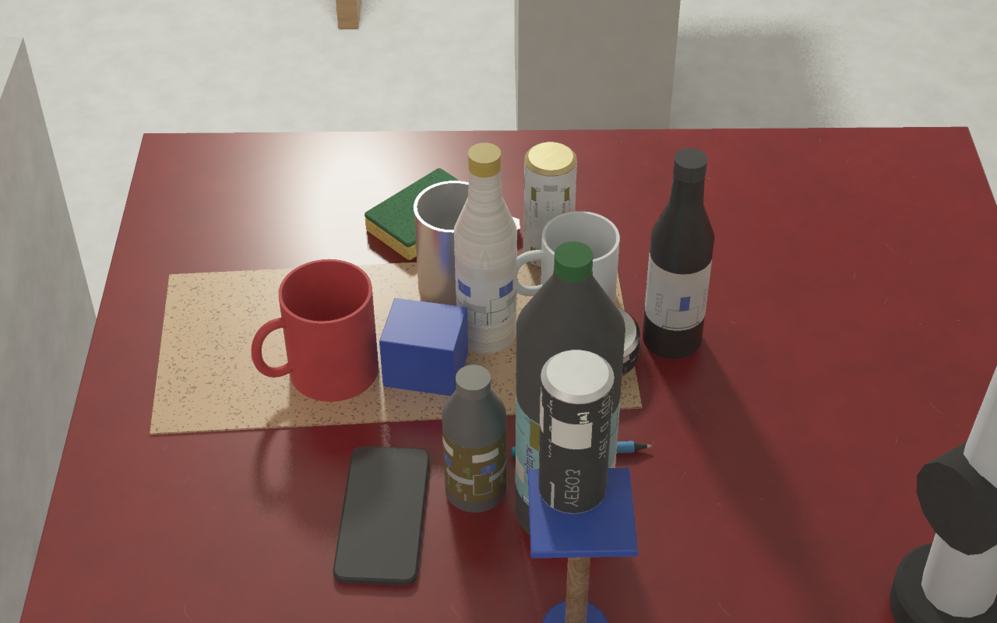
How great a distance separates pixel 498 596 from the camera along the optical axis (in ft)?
4.409

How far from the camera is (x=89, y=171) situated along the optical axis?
308.3 cm

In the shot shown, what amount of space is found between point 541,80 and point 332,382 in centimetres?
155.1

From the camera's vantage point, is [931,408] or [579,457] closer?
[579,457]

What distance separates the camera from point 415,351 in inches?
58.05

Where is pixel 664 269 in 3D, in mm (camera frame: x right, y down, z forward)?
(158, -39, 1471)

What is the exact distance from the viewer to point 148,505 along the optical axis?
4.650 feet

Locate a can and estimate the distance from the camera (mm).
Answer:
(547, 190), 1560 mm

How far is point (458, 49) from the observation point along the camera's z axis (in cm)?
338.0

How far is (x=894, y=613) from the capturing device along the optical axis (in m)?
1.317

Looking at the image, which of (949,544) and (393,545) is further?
(393,545)

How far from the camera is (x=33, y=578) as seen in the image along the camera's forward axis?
1.360 metres

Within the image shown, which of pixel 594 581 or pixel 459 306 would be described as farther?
pixel 459 306

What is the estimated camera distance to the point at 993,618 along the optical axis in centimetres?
128.4

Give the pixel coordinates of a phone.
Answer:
[382, 516]

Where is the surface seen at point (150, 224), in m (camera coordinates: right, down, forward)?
(-0.380, -0.095, 1.697)

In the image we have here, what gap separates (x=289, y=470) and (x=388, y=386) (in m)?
0.135

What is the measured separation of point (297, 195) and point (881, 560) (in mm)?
754

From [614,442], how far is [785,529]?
19.4cm
